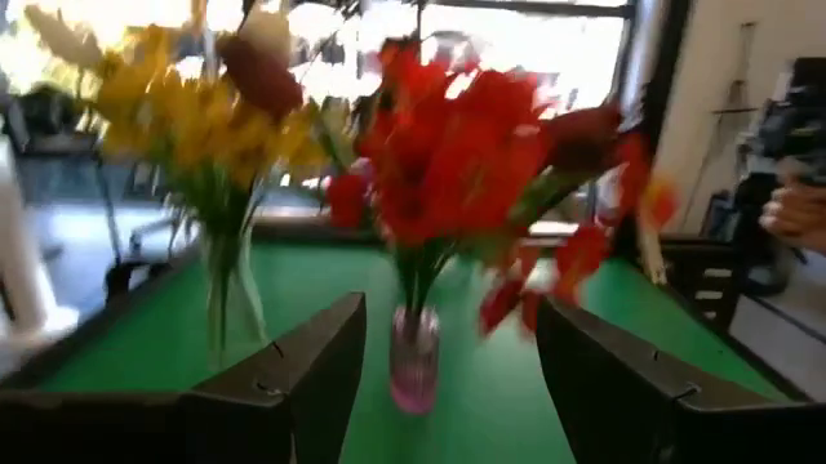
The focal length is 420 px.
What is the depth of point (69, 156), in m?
1.878
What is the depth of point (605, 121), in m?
0.188
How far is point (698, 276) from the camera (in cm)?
79.2
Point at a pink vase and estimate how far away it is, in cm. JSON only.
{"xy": [414, 340], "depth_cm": 36.5}
